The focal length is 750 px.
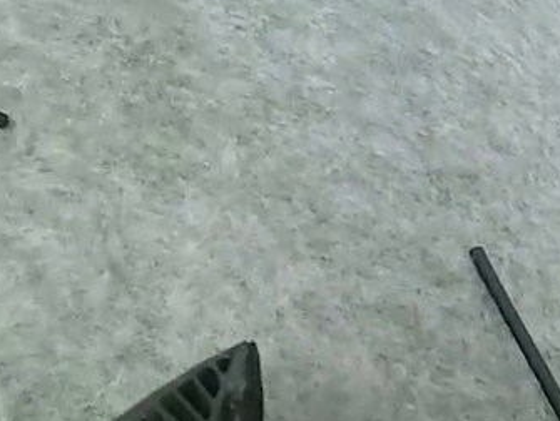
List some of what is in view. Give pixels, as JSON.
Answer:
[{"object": "black cord", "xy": [539, 361]}]

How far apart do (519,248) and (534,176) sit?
0.123 ft

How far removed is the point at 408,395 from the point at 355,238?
0.174 feet

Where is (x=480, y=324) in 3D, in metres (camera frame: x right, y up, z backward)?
(0.065, -0.037, -0.240)

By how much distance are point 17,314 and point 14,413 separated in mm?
25

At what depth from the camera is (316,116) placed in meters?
0.264

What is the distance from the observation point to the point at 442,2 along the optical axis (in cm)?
32.5

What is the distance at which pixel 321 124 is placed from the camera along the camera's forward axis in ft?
0.860

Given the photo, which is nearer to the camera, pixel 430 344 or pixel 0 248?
pixel 0 248

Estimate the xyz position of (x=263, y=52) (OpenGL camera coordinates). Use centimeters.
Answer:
(-0.6, 5.6, -27.0)

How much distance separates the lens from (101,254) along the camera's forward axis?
20.6 centimetres

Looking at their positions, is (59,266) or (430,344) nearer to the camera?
(59,266)

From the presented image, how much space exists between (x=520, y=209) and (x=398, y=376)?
0.093m

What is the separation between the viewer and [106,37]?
0.248m

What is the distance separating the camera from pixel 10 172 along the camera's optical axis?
0.210 m

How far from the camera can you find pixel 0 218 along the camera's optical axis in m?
0.202

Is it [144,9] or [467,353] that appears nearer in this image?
[467,353]

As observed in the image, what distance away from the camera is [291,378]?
0.677ft
